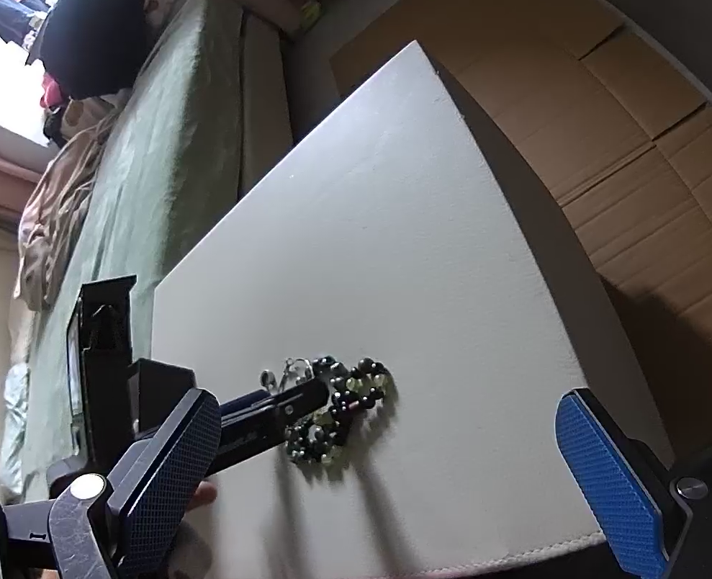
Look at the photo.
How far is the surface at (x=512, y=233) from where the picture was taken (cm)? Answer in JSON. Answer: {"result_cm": 21.5}
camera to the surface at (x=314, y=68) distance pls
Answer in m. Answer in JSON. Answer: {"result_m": 1.358}
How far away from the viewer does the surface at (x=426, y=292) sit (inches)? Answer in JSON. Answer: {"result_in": 9.7}
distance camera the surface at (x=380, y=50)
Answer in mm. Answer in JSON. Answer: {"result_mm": 1138}
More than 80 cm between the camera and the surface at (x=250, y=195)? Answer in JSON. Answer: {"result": false}
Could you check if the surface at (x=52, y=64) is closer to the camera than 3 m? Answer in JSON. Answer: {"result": true}
